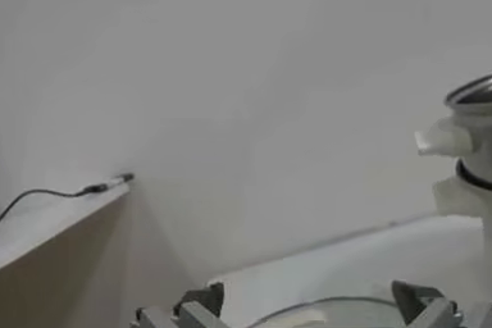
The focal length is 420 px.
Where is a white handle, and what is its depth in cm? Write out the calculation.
Pixel: (443, 140)
Edges: (415, 137), (470, 137)
Size in pixels = 470 - 415 = 55 px
Physical size: about 5.0 cm
Distance from the camera = focal length * physical size / size in pixels = 420 * 5.0 / 55 = 38.2 cm
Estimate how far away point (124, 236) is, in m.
0.76
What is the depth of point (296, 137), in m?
0.70
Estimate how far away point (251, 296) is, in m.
0.63
